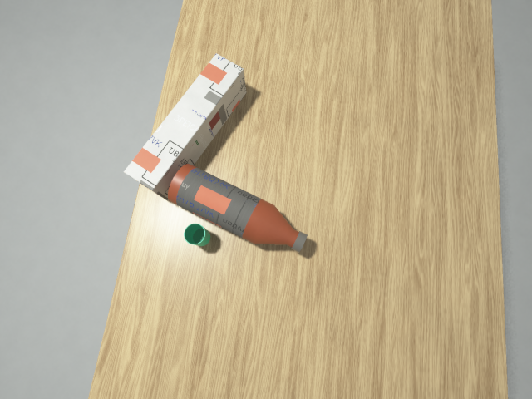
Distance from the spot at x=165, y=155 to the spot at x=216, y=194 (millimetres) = 97
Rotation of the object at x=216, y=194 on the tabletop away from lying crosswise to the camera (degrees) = 26
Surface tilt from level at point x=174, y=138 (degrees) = 0
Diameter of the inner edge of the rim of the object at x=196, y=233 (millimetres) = 30
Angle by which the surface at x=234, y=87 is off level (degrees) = 89
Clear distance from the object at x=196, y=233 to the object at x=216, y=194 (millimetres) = 11
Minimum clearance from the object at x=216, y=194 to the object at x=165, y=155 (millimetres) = 9
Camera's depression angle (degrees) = 77
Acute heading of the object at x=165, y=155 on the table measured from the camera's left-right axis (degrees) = 57
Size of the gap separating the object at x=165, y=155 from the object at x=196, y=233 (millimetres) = 69
